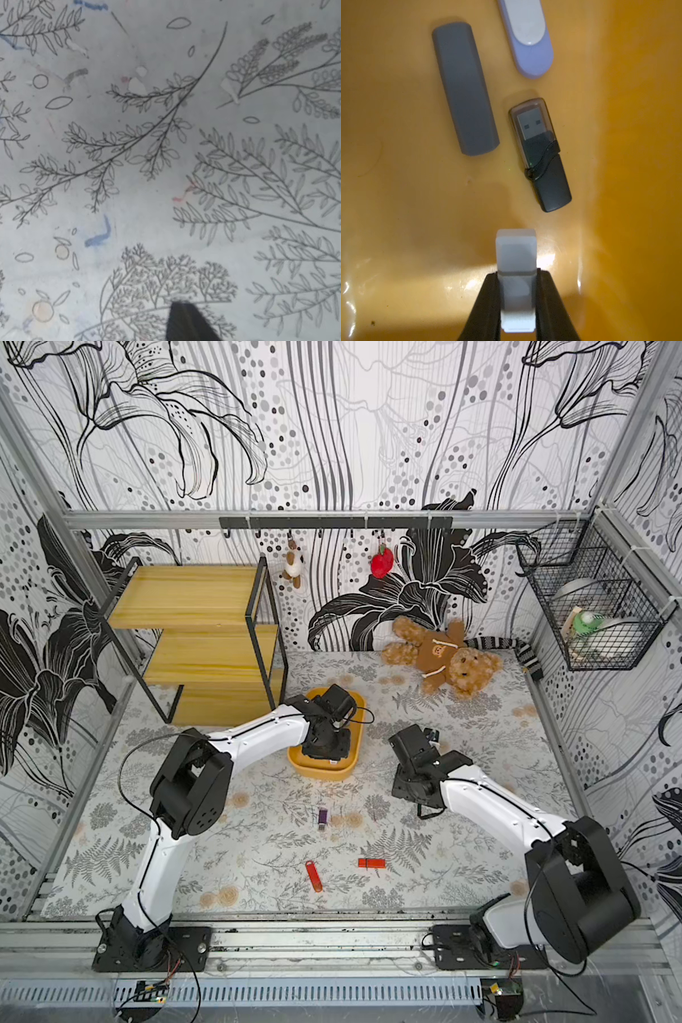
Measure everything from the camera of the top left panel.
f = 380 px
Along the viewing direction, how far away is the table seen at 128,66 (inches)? Around 5.8 in
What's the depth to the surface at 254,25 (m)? Around 0.149 m
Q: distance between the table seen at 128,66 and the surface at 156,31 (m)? Around 0.017 m
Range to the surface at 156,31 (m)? Around 0.145 m
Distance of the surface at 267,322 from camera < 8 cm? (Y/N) N
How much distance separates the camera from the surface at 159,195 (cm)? Around 15.8 cm
